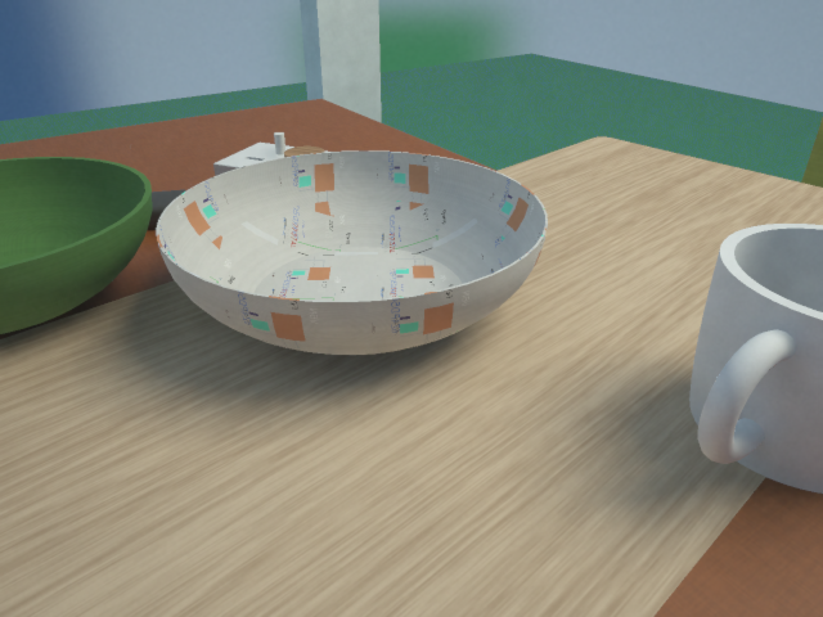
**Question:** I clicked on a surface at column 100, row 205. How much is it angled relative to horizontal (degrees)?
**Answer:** 55

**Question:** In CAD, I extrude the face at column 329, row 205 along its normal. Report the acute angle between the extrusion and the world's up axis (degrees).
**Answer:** 47

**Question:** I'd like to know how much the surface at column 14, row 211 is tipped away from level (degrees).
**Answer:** 54

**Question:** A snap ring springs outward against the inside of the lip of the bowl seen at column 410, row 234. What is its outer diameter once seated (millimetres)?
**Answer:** 176

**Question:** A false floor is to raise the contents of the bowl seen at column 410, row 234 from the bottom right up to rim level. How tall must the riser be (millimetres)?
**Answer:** 46

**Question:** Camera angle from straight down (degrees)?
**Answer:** 59

